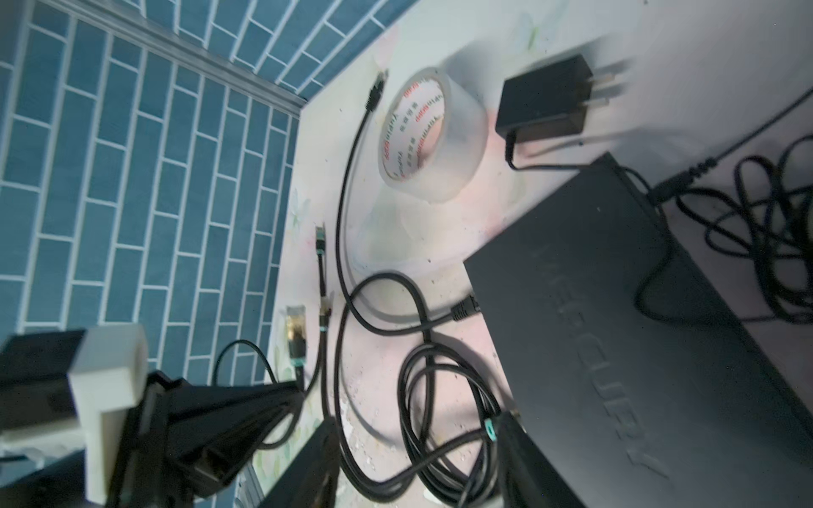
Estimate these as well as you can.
Input: How far is it, along the gripper's heading, from the fingertips to the tape roll at (421, 143)? Answer in cm. Just the number.
Output: 24.9
Input: left or right of the gripper, the small black cube-shaped power adapter at (543, 110)?
Output: right
Input: How much should the hand move in the plane normal to the approach direction to point right at the tape roll at (421, 143)? Answer in cm. Just the number. Positive means left and up.
Output: -1.2, 6.0
Input: Would the small black cube-shaped power adapter at (543, 110) remain out ahead of the end effector after it moves 8 centimetres forward? True or false?
Output: True
Input: In the gripper's frame of reference, is the small black cube-shaped power adapter at (543, 110) up or down from the jaws' axis, and how much? Answer in cm. Just the number. Use signs: + is up.
Output: 8.8
